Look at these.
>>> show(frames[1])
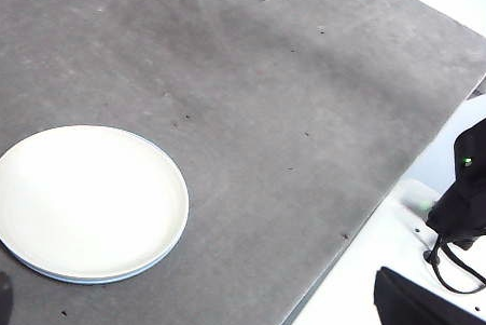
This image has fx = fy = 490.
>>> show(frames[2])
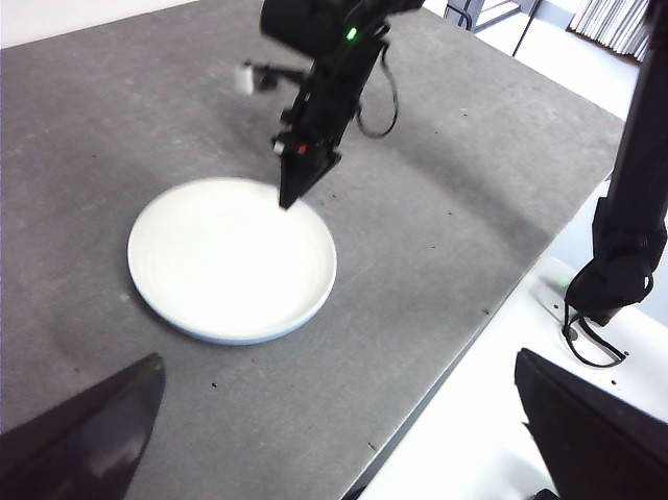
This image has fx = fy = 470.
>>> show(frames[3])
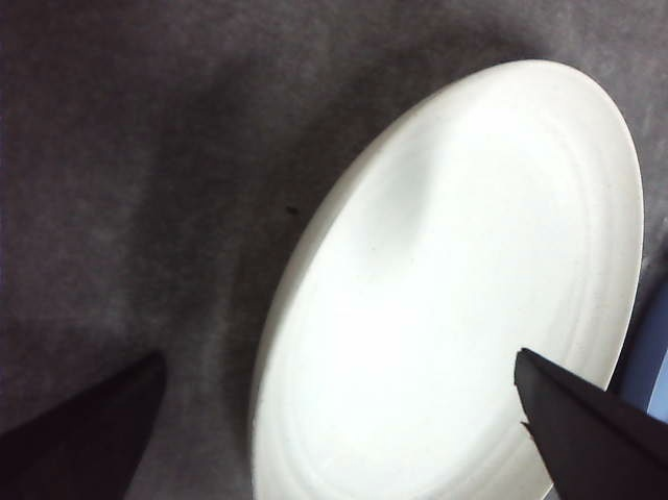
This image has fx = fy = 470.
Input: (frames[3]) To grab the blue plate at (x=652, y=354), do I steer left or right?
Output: Right.
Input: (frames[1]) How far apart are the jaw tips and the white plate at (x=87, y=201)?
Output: 427 millimeters.
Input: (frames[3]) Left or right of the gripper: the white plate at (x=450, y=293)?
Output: Right.
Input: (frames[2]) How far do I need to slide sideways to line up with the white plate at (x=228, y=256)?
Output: 130 millimeters left.
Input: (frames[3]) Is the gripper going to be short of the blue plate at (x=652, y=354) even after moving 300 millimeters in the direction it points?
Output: No.
